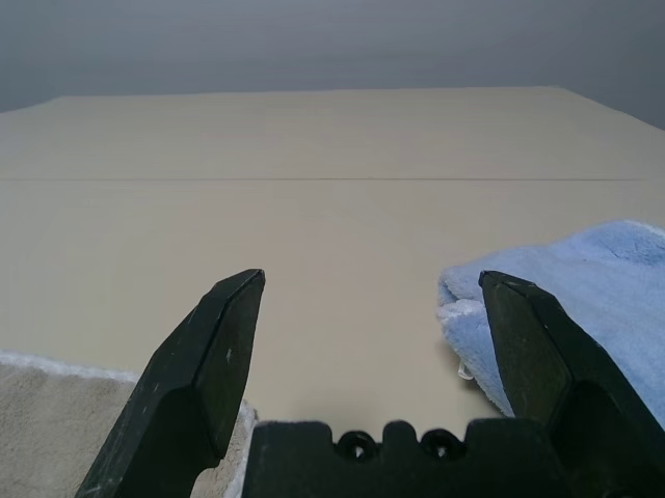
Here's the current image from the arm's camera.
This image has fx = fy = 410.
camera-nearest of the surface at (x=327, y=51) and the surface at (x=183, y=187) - The surface at (x=183, y=187)
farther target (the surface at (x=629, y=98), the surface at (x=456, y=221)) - The surface at (x=629, y=98)
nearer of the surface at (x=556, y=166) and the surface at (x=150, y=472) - The surface at (x=150, y=472)
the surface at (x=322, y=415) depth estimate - 18 cm
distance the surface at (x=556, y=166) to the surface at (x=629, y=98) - 56 cm
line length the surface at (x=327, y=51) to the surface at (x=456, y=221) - 60 cm
